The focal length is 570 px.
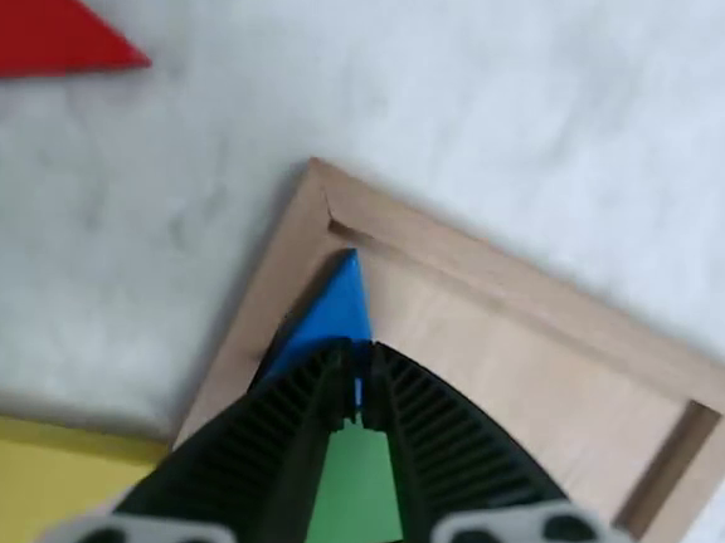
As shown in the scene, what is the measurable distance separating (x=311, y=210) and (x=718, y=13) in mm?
97

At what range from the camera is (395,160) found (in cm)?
12.3

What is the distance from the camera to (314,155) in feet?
0.401

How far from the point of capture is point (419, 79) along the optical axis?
120 mm

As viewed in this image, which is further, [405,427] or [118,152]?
[118,152]

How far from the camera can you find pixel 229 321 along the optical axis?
12.8 centimetres

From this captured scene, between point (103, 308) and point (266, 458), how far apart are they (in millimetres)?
58

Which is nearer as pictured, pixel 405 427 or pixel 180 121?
pixel 405 427

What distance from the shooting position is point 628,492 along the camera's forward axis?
140 mm

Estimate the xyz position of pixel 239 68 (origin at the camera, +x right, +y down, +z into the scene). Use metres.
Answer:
(-0.025, -0.042, 0.118)

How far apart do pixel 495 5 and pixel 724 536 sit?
0.145m

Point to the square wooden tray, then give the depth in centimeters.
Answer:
(468, 259), 12.4 centimeters

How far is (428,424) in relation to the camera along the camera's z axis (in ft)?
0.321

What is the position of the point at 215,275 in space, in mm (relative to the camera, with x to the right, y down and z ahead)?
(-32, 1, 126)

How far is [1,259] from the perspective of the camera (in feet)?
0.407

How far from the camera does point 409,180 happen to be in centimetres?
12.4

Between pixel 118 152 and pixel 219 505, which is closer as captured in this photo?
pixel 219 505
